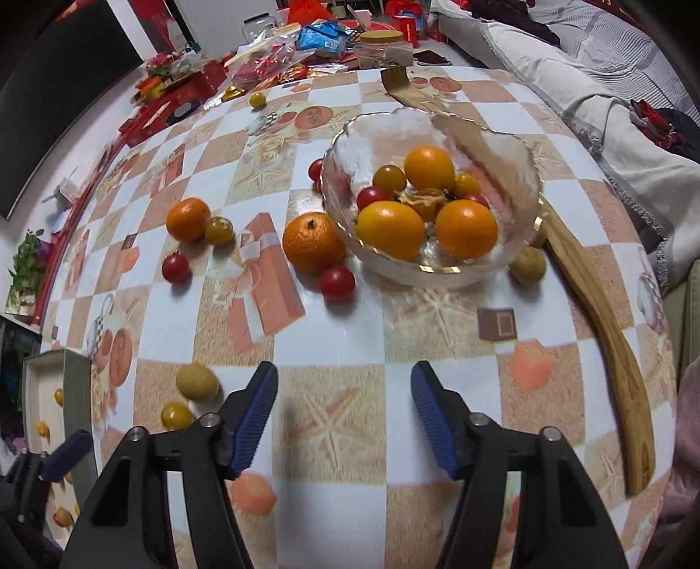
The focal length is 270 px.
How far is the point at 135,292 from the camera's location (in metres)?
0.195

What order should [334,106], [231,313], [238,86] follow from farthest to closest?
[238,86]
[334,106]
[231,313]

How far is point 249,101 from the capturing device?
0.267 m

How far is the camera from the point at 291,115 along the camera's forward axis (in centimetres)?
24.7

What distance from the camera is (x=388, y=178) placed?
6.25 inches

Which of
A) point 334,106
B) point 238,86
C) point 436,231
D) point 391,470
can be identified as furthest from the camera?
point 238,86

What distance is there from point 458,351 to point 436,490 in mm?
77

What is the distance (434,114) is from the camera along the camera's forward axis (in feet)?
0.469

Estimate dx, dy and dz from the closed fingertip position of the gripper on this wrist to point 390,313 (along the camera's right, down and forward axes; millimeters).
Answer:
(25, -28, 20)

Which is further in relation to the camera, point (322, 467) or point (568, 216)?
point (568, 216)

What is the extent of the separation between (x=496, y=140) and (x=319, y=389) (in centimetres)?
18.7

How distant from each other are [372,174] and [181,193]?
0.203 meters

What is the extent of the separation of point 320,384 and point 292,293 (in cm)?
5.8

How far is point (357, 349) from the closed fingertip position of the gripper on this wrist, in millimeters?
19

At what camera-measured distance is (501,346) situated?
130 millimetres

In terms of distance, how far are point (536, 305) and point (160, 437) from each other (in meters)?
0.196

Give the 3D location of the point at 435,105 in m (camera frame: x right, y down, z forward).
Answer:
(0.094, -0.196, 0.209)

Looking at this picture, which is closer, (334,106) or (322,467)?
(322,467)

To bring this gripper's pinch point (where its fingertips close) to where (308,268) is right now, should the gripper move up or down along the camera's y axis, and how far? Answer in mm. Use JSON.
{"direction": "up", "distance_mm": 54}

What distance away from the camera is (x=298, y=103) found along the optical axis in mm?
259

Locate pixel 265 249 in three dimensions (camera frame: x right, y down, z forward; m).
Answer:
(-0.054, -0.035, 0.180)

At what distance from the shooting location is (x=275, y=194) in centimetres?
20.0

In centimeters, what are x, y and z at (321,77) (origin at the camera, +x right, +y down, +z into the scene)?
(-3.2, -31.8, 28.8)

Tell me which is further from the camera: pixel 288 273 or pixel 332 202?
pixel 288 273

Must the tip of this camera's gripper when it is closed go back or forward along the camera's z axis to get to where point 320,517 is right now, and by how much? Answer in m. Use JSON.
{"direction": "back", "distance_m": 0.018}

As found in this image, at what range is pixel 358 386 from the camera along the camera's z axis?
0.137 metres

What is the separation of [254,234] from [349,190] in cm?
7.6
